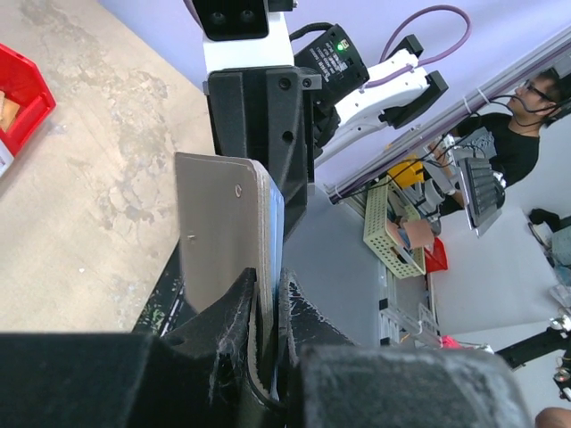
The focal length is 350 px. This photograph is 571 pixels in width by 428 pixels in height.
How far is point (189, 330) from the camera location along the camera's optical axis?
8.0cm

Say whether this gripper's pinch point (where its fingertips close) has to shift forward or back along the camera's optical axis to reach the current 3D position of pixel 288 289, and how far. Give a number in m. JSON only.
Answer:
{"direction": "back", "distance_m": 0.034}

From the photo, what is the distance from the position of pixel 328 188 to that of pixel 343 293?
1.057ft

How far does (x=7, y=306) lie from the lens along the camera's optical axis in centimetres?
38.9

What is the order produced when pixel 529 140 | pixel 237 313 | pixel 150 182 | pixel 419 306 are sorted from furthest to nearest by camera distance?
pixel 419 306, pixel 529 140, pixel 150 182, pixel 237 313

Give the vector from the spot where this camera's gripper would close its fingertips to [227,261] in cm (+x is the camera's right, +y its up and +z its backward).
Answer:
(-2.2, 0.3, -2.0)

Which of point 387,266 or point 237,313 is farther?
point 387,266

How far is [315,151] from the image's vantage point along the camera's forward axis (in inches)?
14.74

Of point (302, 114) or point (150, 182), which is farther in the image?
point (150, 182)

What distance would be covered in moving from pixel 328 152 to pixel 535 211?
3209 millimetres

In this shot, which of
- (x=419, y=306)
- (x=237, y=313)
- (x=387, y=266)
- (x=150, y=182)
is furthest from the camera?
(x=419, y=306)

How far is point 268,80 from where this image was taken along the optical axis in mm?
212

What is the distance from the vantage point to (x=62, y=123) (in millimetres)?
538

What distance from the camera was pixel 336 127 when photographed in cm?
39.3

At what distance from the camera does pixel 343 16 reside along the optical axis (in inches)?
27.81

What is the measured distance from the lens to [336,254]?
0.898 metres

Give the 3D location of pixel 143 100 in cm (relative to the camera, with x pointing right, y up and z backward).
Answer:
(-29.1, 23.1, -68.2)

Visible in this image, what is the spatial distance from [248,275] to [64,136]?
0.543 metres

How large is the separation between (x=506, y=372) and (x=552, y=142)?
331.9 centimetres

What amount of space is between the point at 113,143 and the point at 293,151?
491 millimetres

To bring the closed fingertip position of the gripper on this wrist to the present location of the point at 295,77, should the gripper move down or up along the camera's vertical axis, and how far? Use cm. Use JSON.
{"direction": "up", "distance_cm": 10.9}

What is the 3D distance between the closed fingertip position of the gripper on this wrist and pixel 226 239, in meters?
0.031

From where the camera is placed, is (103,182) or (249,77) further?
(103,182)

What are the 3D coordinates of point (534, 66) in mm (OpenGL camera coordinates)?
(495, 305, -693)

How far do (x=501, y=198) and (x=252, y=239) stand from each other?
107.2 cm

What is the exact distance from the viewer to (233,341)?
0.073 meters

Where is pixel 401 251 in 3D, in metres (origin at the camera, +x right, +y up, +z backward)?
(0.321, -0.097, -0.995)
